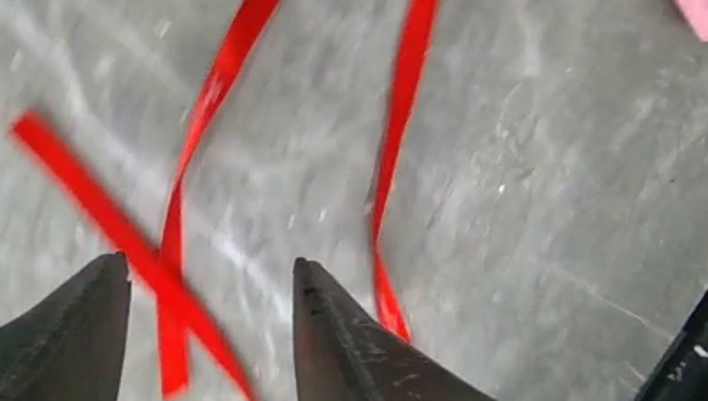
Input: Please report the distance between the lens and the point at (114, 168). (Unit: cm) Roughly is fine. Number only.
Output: 25
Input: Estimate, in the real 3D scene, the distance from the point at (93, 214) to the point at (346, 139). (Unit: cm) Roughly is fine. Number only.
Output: 9
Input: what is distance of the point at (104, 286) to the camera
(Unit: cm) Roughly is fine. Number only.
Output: 12
